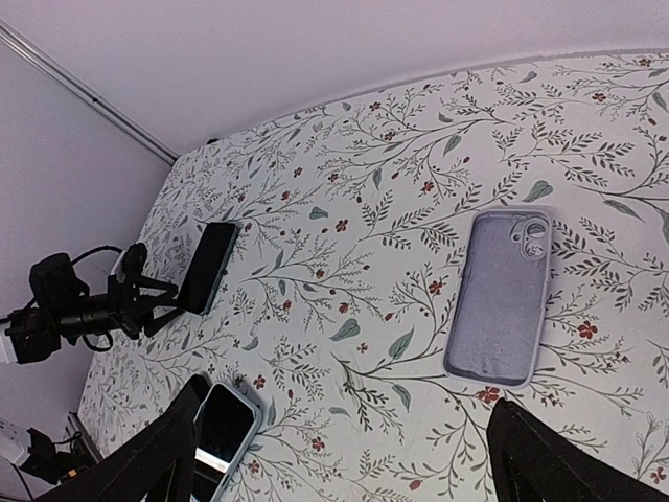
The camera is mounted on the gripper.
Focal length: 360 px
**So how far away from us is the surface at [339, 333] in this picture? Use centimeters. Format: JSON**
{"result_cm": 34.3}

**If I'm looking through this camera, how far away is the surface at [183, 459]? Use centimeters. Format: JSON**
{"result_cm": 9.0}

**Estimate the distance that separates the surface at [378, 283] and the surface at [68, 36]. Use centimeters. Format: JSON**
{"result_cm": 79.2}

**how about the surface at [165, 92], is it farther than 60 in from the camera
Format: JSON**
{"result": false}

